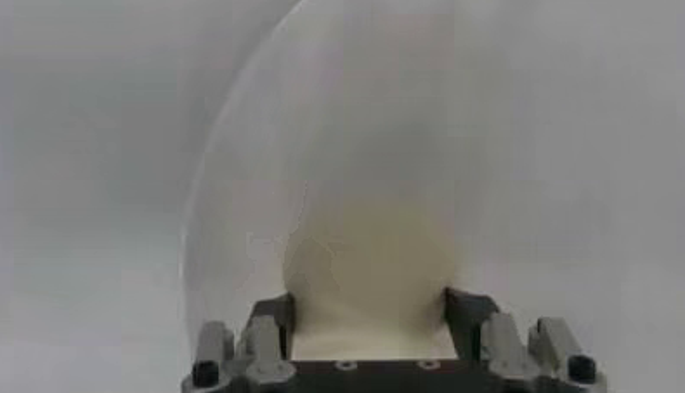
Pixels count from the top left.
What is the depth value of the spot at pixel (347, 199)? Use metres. 0.254 metres
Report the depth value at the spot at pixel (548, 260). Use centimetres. 26.6 centimetres
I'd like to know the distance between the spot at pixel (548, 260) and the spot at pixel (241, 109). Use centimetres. 15.5 centimetres
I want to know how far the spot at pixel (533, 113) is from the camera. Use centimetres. 25.4 centimetres
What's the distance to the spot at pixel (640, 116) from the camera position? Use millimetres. 258 millimetres
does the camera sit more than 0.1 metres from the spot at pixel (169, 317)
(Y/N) Y
